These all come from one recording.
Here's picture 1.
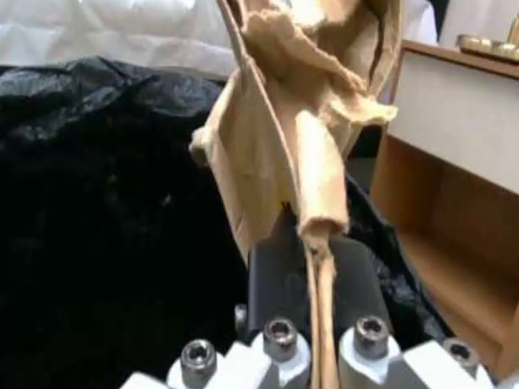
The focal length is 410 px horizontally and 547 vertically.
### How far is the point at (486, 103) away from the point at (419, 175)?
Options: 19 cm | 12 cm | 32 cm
32 cm

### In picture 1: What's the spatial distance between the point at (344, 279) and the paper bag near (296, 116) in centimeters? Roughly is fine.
4 cm

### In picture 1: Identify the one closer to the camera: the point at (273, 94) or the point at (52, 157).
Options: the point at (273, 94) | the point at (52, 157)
the point at (273, 94)

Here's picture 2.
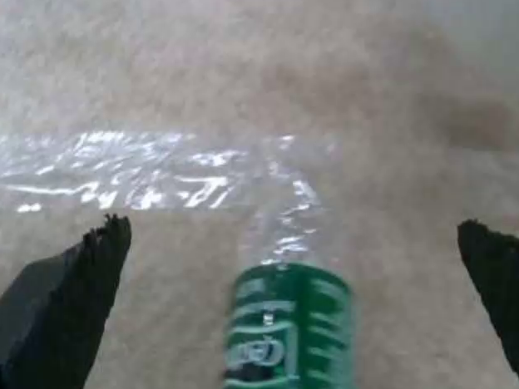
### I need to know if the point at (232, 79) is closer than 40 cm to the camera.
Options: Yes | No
Yes

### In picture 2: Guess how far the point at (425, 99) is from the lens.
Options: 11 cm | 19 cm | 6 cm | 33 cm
33 cm

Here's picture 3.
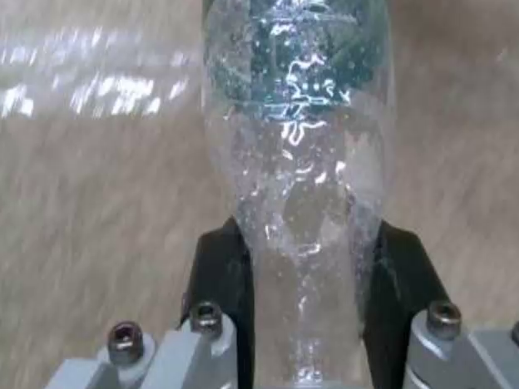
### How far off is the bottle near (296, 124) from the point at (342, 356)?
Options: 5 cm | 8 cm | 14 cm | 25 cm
5 cm

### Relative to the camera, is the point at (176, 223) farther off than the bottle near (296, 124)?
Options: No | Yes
Yes

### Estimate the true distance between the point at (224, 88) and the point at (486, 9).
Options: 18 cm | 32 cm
32 cm

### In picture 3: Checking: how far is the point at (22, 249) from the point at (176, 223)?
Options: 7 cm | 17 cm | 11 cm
7 cm

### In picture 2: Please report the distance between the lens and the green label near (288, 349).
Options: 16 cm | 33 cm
16 cm

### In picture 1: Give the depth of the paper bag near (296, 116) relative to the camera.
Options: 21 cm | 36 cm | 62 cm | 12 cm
12 cm

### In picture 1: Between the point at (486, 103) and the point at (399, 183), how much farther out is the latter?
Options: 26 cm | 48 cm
26 cm

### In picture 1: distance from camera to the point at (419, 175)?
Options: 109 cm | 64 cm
109 cm

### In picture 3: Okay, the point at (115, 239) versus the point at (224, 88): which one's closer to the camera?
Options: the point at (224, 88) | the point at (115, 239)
the point at (224, 88)

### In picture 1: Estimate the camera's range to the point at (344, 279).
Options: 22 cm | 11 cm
11 cm

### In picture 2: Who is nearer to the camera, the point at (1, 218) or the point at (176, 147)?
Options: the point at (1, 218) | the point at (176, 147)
the point at (1, 218)

